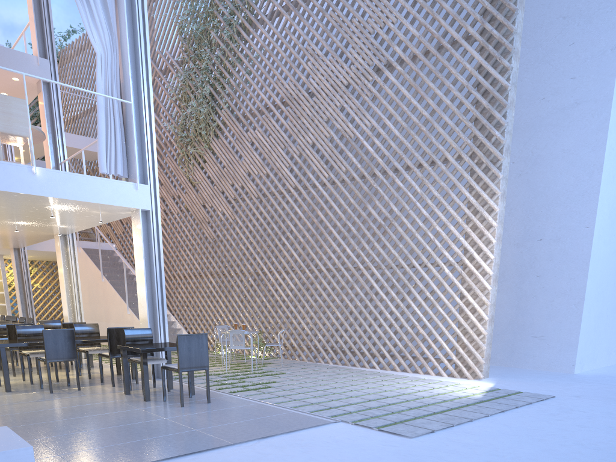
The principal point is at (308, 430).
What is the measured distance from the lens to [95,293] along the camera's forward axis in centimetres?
667

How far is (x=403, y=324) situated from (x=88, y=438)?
2933mm

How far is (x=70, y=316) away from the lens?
202 inches

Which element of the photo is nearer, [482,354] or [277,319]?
[482,354]

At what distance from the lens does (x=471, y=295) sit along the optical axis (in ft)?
13.0

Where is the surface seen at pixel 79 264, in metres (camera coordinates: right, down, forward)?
(-3.15, -2.28, 6.83)

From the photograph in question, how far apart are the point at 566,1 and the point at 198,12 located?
368 centimetres

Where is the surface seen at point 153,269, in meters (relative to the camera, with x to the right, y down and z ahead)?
(-1.15, -1.19, 3.67)

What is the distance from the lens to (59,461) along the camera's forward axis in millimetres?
1880

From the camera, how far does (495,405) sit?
2.94 m

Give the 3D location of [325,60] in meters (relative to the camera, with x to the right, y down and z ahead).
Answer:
(0.15, -3.23, 4.33)

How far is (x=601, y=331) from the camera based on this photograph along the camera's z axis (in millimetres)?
4605

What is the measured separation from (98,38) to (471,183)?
8.98 feet

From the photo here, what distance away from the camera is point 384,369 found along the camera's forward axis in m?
4.57

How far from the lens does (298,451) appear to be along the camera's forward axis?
2.06 metres

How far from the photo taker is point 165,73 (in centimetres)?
597

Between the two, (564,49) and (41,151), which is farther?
(41,151)

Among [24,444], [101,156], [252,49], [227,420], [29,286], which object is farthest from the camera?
[29,286]

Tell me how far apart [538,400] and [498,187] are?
1.70m

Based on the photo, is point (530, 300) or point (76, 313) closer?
point (530, 300)

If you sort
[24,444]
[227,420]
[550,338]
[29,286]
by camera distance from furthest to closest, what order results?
[29,286]
[550,338]
[227,420]
[24,444]

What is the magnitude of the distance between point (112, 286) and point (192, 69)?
268 centimetres

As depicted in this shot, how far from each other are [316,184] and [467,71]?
175 cm
